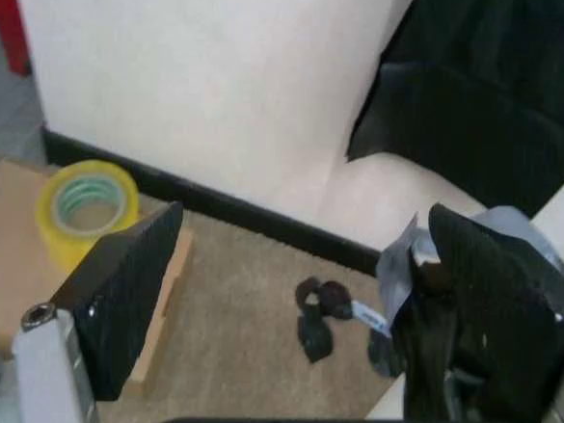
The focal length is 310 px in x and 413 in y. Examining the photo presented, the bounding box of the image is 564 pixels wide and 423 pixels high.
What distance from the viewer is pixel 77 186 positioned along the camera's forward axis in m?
0.422

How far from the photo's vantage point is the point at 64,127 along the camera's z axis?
502 millimetres

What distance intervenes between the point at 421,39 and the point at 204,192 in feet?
1.249

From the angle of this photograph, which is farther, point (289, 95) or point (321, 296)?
point (321, 296)

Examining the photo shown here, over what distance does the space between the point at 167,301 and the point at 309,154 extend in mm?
267

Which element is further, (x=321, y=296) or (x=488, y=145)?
(x=321, y=296)

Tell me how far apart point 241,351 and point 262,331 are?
0.043 m

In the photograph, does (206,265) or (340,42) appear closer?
(340,42)

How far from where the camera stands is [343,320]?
56.3cm

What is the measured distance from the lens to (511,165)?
42.7 centimetres

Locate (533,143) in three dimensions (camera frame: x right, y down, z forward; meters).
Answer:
(0.328, -0.067, 0.405)

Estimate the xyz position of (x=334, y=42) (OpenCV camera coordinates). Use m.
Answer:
(0.066, -0.160, 0.395)

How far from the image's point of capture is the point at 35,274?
0.386 meters

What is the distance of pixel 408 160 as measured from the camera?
486 millimetres

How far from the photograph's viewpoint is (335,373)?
505 mm

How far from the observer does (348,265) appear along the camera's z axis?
2.033 ft

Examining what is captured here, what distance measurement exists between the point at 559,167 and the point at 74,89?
68.6 centimetres

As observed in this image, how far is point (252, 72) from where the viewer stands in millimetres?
430

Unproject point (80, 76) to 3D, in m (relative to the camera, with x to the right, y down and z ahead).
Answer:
(-0.292, -0.147, 0.448)

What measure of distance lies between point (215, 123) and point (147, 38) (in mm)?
125

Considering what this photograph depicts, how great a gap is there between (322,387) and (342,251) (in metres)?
0.197
